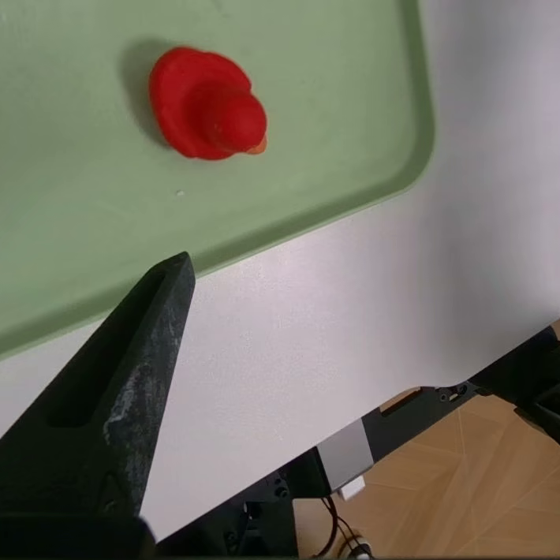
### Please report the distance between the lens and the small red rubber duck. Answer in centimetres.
20.7 cm.

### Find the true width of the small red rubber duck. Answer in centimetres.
4.5 cm.

